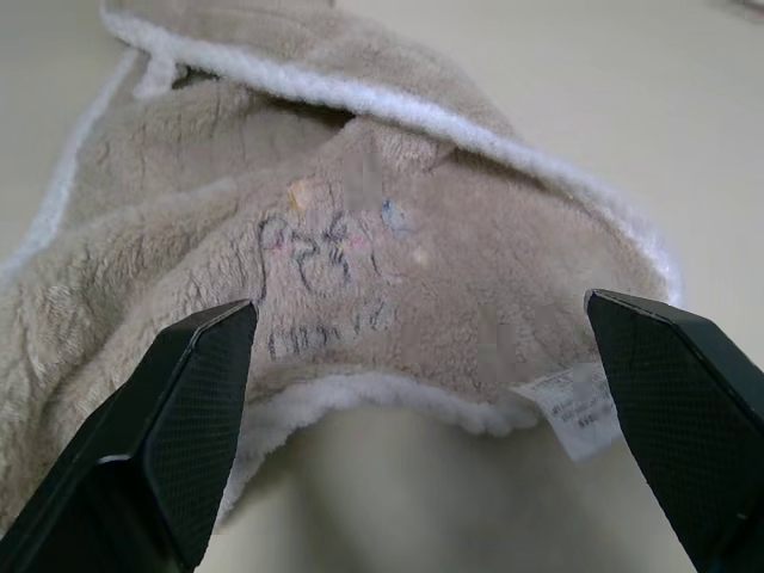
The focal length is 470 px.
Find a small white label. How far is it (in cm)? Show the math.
Location: (577, 407)
Edge pixels: (556, 374), (585, 458)
Span in pixels = sqrt((585 - 556)^2 + (458 - 374)^2) = 89 px
Physical span ≈ 2.3 cm
Distance = focal length * physical span / span in pixels = 470 * 2.3 / 89 = 12.1 cm
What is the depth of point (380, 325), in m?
0.135
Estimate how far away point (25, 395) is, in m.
0.095
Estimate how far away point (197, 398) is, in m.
0.070
